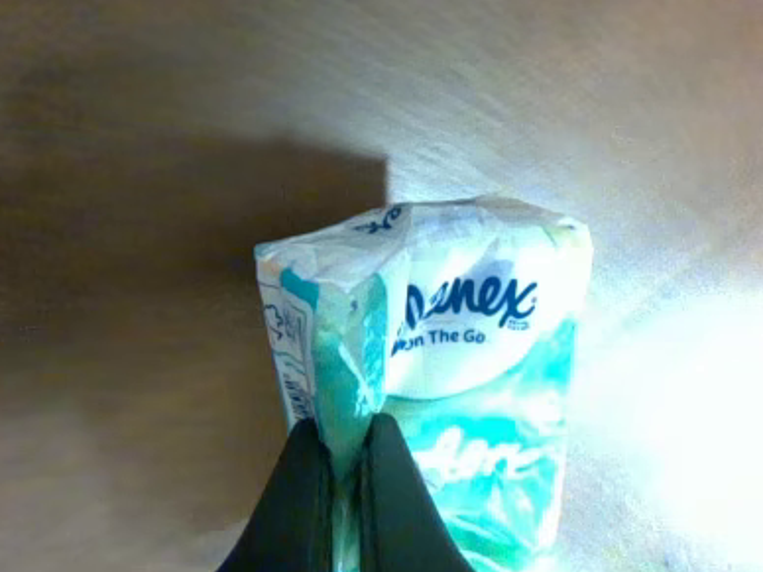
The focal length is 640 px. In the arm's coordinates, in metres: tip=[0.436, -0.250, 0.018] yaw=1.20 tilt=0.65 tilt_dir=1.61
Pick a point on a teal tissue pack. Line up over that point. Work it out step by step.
Teal tissue pack: pixel (421, 299)
Going straight down, the gripper lands at: (260, 381)
Error right in the image ≈ 0.012 m
Error up in the image ≈ 0.022 m
Image right, in the arm's axes = (cos(yaw), sin(yaw)) = (cos(1.20), sin(1.20)) = (0.362, 0.932)
Image up, in the arm's axes = (-sin(yaw), cos(yaw)) = (-0.932, 0.362)
Move = error right · image right + error up · image up = 0.012 · (0.362, 0.932) + 0.022 · (-0.932, 0.362) = (-0.016, 0.019) m
New position = tip + move = (0.436, -0.250) + (-0.016, 0.019) = (0.420, -0.231) m
Length of the move = √((-0.016)² + 0.019²) = 0.025 m
Lined up before the move (within 0.02 m)? 0.025 ≥ 0.02, so no
